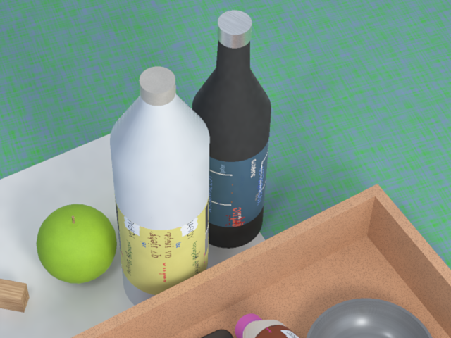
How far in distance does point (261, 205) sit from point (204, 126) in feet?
0.664

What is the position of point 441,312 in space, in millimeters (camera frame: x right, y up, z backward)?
(216, -144, -1171)

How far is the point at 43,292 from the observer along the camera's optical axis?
120.4 centimetres

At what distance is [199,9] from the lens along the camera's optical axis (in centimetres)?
146.0

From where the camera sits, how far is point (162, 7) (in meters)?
1.461

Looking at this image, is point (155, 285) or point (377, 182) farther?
point (377, 182)

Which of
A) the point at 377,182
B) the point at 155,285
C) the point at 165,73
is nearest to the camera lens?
the point at 165,73

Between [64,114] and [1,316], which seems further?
[64,114]

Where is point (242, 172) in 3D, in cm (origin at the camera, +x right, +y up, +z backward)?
(1.6, -0.3, -113.8)

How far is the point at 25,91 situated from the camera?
1372 mm

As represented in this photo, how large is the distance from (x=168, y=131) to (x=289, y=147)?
0.361 m

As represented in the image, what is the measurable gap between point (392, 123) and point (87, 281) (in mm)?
409

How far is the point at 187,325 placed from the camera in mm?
1173

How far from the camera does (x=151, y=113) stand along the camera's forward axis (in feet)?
3.215

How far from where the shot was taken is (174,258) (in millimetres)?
1107

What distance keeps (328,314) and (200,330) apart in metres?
0.130

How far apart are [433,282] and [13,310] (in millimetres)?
424

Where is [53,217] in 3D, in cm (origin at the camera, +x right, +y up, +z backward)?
(-17.3, -4.9, -117.6)

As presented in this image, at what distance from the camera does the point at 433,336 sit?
117.8cm

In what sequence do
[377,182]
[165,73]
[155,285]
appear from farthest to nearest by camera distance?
[377,182] → [155,285] → [165,73]

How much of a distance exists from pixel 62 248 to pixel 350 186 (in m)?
0.336

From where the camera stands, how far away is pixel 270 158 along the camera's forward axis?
1.319 meters
